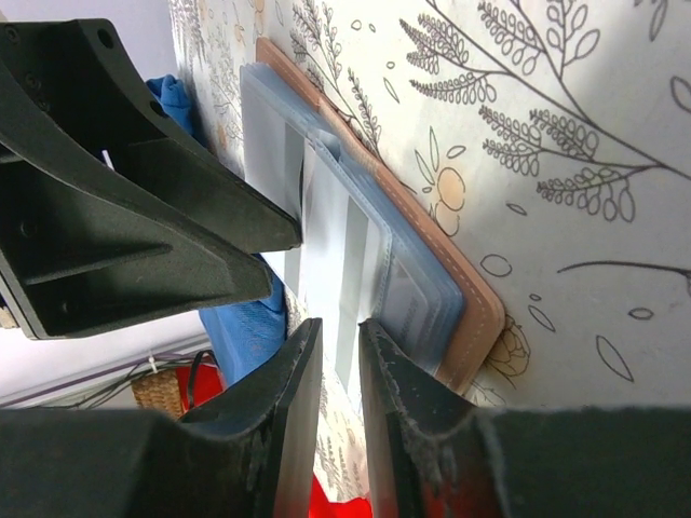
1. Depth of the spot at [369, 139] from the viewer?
About 142 mm.
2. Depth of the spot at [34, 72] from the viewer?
About 167 mm.
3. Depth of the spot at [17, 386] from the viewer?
About 726 mm.
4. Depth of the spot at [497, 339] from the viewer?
About 111 mm.
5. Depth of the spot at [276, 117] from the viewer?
About 177 mm.
